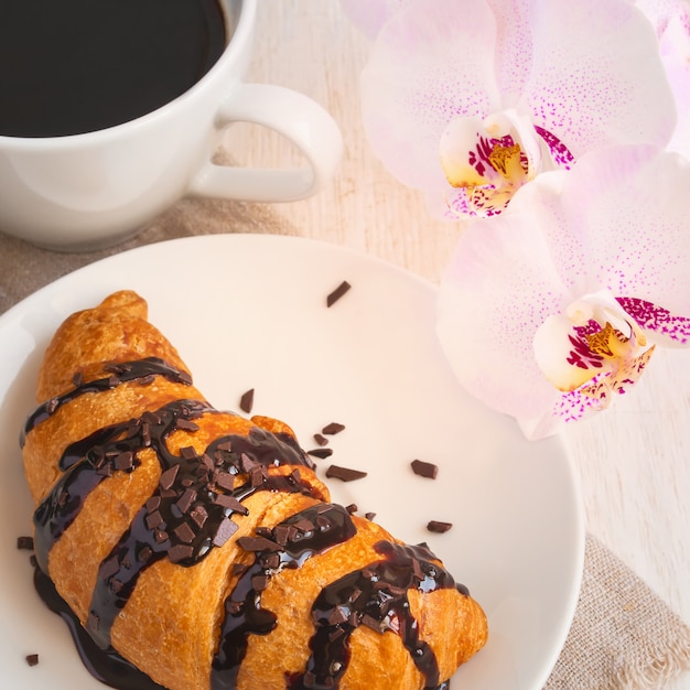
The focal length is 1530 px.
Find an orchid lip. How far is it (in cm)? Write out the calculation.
Position in the image: (496, 159)
Opposite edges: (445, 176), (559, 139)
Size in pixels = √((559 - 445)² + (176 - 139)²) = 120 px
True size ≈ 3.1 cm
Distance = focal length · true size / size in pixels = 1530 · 3.1 / 120 = 39.5 cm
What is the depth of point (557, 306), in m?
0.396
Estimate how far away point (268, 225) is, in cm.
47.4
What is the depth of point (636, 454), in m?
0.454
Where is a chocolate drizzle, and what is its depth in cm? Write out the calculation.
Position in the image: (105, 384)
Opposite edges: (21, 432), (186, 373)
Size in pixels = √((186 - 21)² + (432 - 373)²) = 175 px
True size ≈ 4.6 cm
Distance = focal length · true size / size in pixels = 1530 · 4.6 / 175 = 40.2 cm
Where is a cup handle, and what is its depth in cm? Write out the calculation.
Position in the image: (286, 124)
Opposite edges: (193, 194), (327, 114)
Size in pixels = √((327 - 193)² + (194 - 114)²) = 156 px
True size ≈ 4.4 cm
Distance = focal length · true size / size in pixels = 1530 · 4.4 / 156 = 43.2 cm
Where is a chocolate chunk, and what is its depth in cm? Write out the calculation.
Position in the image: (344, 473)
Opposite edges: (326, 472), (366, 475)
Size in pixels = √((366 - 326)² + (475 - 472)²) = 40 px
True size ≈ 1.1 cm
Distance = focal length · true size / size in pixels = 1530 · 1.1 / 40 = 42.1 cm
